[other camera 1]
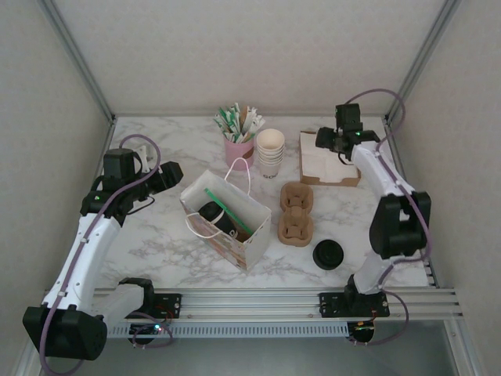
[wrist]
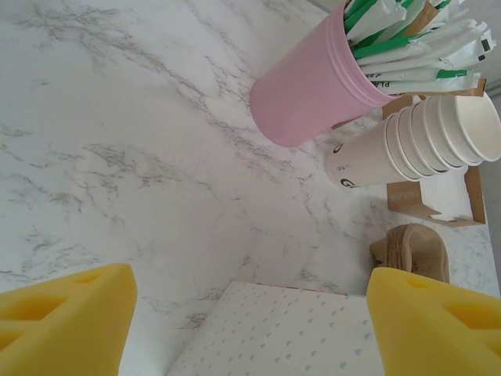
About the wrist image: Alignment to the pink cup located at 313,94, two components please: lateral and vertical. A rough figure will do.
To aim the arm at the pink cup located at 313,94, jog it 61mm to the right and 2mm up.

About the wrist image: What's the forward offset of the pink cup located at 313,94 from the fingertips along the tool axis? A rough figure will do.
The remaining forward travel before the fingers are even with the pink cup located at 313,94 is 257mm.

